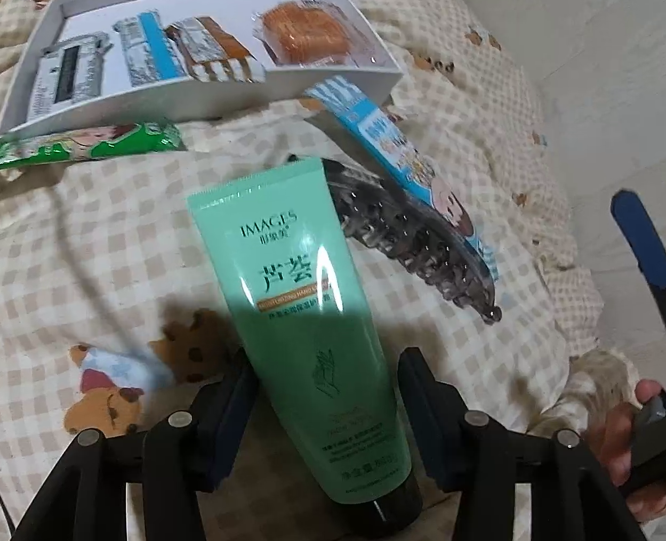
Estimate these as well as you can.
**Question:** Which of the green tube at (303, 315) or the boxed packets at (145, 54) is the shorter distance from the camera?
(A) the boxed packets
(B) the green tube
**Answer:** B

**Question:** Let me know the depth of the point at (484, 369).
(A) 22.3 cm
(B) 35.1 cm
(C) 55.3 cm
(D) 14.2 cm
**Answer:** D

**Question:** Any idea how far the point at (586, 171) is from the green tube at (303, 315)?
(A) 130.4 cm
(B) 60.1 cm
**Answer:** B

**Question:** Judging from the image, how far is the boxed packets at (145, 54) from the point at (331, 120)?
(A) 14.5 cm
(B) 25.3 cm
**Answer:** A

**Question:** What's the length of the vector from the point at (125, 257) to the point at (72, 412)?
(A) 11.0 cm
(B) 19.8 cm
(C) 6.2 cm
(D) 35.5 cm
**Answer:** C

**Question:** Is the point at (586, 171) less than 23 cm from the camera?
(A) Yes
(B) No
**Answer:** B

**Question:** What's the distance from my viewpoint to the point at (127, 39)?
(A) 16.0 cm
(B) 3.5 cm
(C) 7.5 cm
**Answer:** A

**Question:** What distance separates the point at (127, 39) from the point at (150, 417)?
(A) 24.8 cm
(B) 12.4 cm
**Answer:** A

